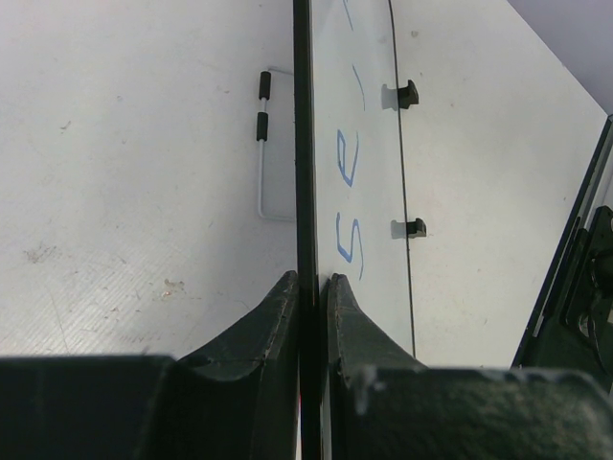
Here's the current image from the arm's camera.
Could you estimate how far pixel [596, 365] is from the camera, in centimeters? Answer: Its depth is about 49.6 centimeters.
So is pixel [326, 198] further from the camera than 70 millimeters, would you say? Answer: yes
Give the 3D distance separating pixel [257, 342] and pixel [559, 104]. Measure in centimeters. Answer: Straight line: 64.9 centimeters.
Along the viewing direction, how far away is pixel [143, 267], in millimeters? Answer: Looks like 339 millimeters.
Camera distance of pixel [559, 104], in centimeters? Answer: Its depth is about 57.4 centimeters.
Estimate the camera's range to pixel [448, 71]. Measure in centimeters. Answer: Depth: 50.3 centimeters.
